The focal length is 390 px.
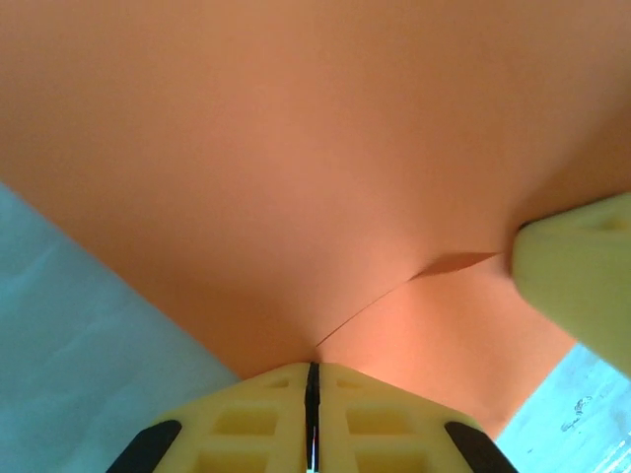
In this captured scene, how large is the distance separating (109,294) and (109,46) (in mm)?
40

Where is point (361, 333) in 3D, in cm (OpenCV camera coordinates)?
(1.3, 2.3, 9.4)

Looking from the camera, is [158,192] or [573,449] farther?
[573,449]

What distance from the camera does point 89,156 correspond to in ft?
0.20

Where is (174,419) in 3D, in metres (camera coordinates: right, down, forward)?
(-0.023, 0.030, 0.064)

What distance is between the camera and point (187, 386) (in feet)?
0.26

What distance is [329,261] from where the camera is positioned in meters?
0.08

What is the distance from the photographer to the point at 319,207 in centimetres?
7.9

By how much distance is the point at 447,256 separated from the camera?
0.10 metres

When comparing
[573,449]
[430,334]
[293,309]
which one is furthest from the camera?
[573,449]

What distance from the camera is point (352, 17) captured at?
69 mm

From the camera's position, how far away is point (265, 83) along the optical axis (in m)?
0.07

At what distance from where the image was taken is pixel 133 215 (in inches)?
2.57

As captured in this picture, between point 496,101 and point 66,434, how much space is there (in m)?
0.11

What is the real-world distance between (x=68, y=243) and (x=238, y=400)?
0.04m

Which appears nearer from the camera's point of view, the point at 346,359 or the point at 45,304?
the point at 45,304
